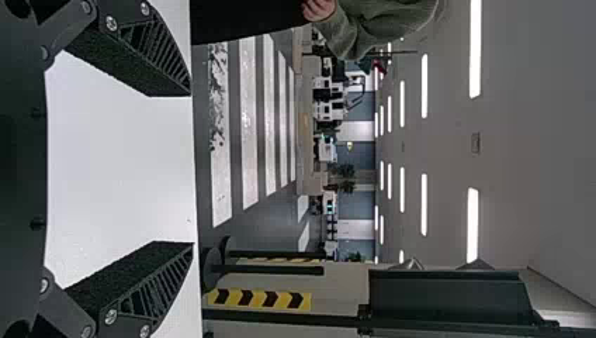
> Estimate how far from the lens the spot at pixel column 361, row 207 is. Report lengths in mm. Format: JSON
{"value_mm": 9688}
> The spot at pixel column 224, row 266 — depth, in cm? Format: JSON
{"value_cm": 230.1}
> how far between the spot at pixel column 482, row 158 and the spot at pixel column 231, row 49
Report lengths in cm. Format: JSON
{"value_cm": 308.6}
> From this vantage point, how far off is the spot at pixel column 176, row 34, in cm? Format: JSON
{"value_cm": 54.3}
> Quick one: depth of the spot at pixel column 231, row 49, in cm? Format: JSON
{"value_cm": 284.7}
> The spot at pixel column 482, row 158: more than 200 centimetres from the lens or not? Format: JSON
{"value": true}
